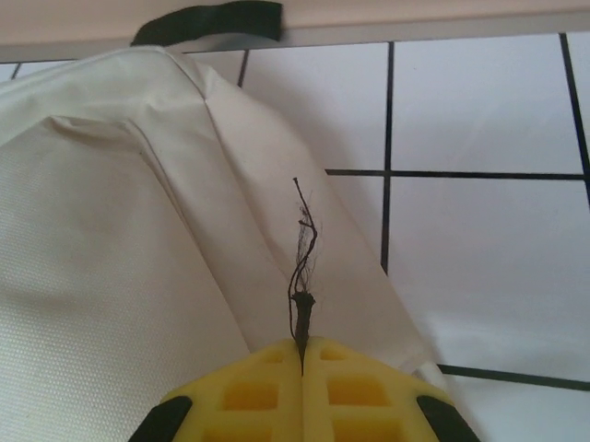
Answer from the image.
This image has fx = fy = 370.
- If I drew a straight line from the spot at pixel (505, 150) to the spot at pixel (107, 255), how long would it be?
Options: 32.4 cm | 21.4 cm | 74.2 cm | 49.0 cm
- 21.4 cm
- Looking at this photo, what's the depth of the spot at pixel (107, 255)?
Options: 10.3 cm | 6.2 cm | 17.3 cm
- 17.3 cm
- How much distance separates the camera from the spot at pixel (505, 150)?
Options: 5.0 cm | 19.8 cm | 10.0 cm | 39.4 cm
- 19.8 cm
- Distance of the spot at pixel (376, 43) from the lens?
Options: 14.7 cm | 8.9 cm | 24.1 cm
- 24.1 cm
